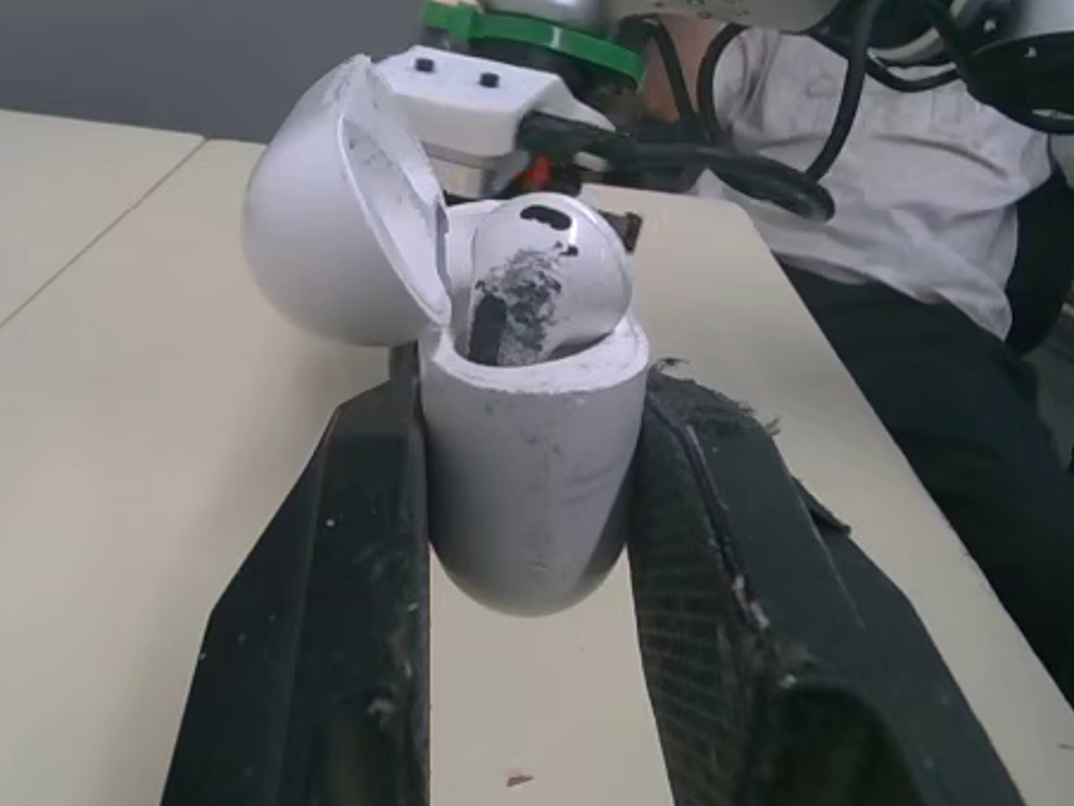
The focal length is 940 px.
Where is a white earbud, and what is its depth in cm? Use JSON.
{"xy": [550, 262], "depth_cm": 8.1}
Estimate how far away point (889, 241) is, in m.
0.97
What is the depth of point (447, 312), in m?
0.08
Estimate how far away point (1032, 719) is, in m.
0.28
